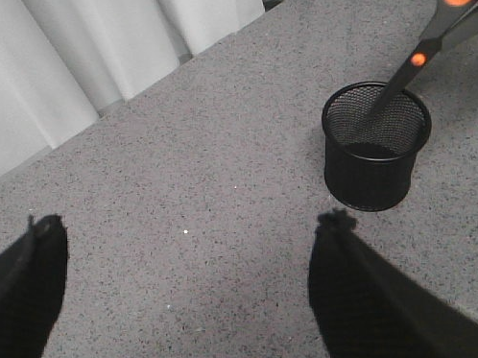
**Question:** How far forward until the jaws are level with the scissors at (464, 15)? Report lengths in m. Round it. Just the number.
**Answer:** 0.26

